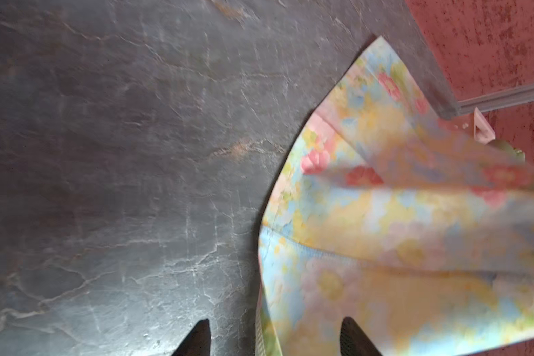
**Question:** how far ahead along the gripper direction is the cloth at x=421, y=235
Answer in cm.
**Answer:** ~12.6 centimeters

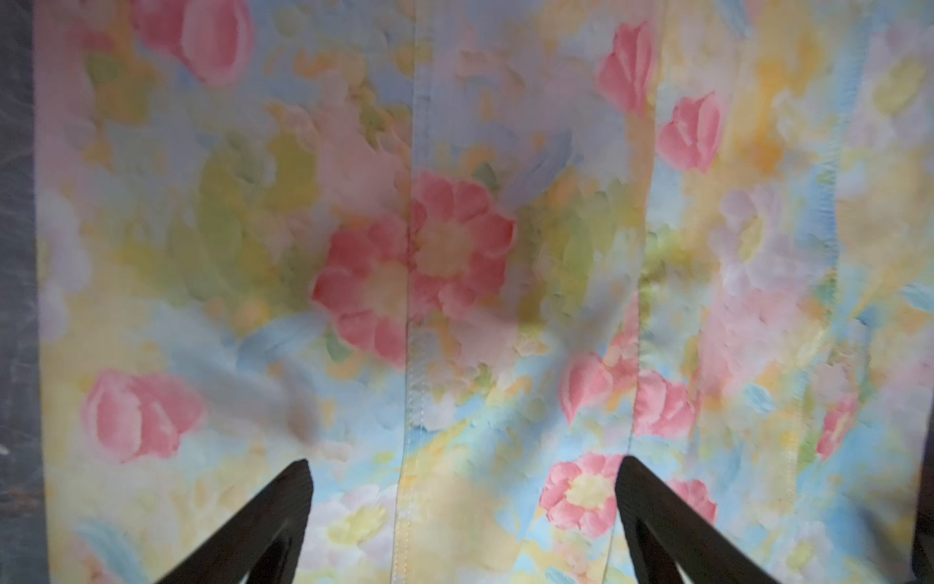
**Question:** how far ahead along the gripper direction is the cloth at x=455, y=250
Answer in cm.
**Answer:** ~4.8 centimeters

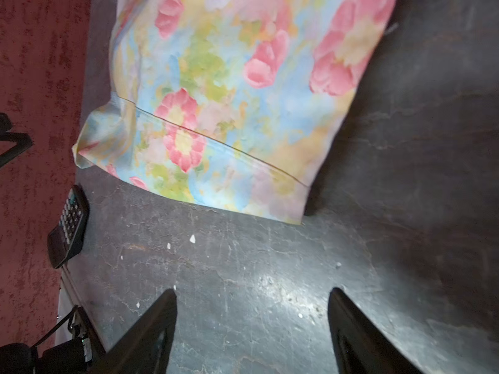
**Question:** how far ahead along the gripper direction is the cloth at x=235, y=77
Answer in cm.
**Answer:** ~11.1 centimeters

